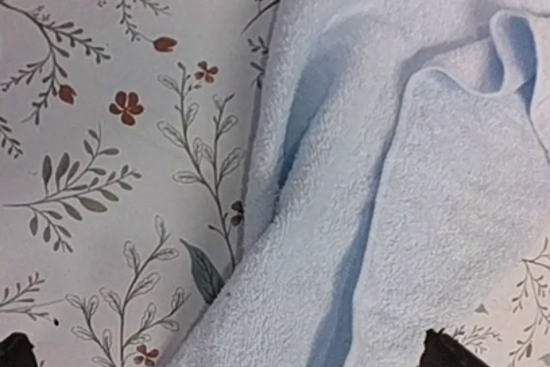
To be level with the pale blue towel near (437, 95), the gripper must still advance 19.2 cm.
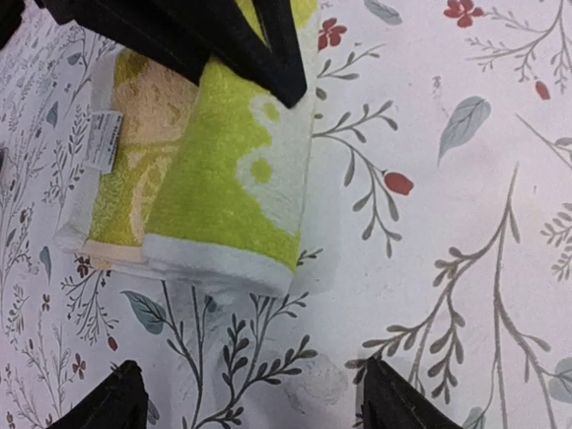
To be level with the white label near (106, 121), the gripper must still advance 10.2 cm.
